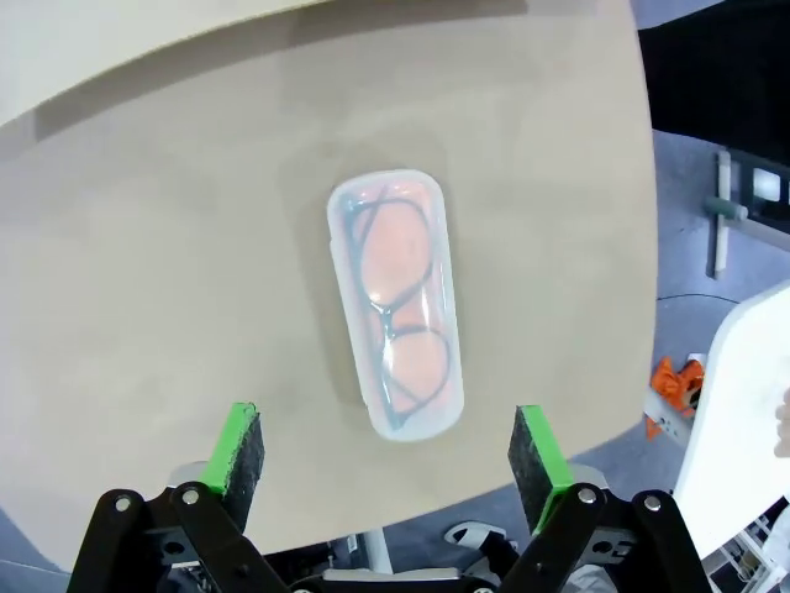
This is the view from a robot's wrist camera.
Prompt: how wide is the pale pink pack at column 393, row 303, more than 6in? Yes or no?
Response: No

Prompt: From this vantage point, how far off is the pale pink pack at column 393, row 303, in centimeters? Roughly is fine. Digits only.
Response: 27

